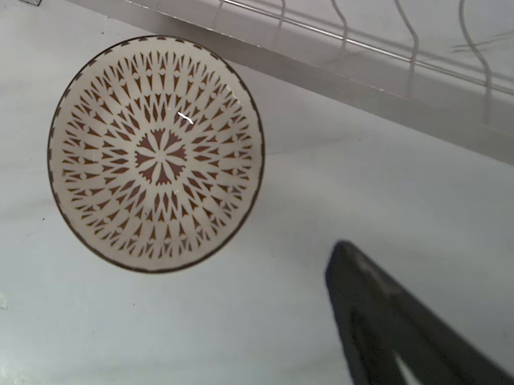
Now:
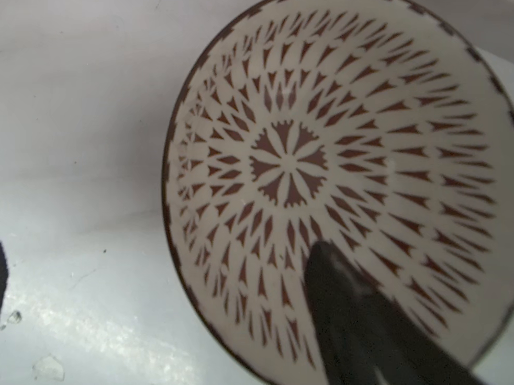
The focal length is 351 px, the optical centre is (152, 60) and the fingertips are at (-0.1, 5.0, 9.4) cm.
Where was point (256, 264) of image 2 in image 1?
[126, 215]
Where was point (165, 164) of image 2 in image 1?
[49, 150]
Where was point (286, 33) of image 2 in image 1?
[143, 68]
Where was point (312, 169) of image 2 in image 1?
[176, 160]
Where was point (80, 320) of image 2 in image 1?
[24, 265]
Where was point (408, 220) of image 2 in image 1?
[224, 185]
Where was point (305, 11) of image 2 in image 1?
[145, 52]
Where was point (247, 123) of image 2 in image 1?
[134, 129]
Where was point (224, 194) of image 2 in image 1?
[112, 172]
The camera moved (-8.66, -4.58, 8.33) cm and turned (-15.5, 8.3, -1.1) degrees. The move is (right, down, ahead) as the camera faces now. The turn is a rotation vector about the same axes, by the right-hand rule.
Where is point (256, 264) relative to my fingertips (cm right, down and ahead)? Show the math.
Same point in image 1: (126, 215)
Lens distortion: small
Corrected for the turn = (126, 215) rotated by (15.5, -8.3, 1.1) degrees = (76, 112)
Disparity in x = 76 - 256 = -180 px
Pixels from centre = 76 - 152 = -76 px
Depth = (focal length * move right - pixels from centre * move ahead) / disparity = (351 * (-8.66) - (-76) * 8.33) / (-180) = (-3039.66 - (-633.08)) / (-180) = -2406.58 / (-180) = 13.4 cm
Right of the camera: about 4.0 cm
Down from the camera: about 7.3 cm
Offset = (right, down, depth) - fingertips = (4.0, 7.3, 13.4) - (-0.1, 5.0, 9.4) = (4.1, 2.3, 4.0) cm
Is that point where the fingertips would close? no
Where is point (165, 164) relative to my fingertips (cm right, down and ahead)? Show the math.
Same point in image 1: (49, 150)
Lens distortion: small
Corrected for the turn = (49, 150) rotated by (15.5, -8.3, 1.1) degrees = (-6, 53)
Disparity in x = -6 - 165 = -171 px
Pixels from centre = -6 - 152 = -158 px
Depth = (focal length * move right - pixels from centre * move ahead) / disparity = (351 * (-8.66) - (-158) * 8.33) / (-171) = (-3039.66 - (-1316.14)) / (-171) = -1723.52 / (-171) = 10.1 cm
Right of the camera: about 0.4 cm
Down from the camera: about 2.8 cm
Offset = (right, down, depth) - fingertips = (0.4, 2.8, 10.1) - (-0.1, 5.0, 9.4) = (0.5, -2.2, 0.7) cm
Is that point where the fingertips would close? no
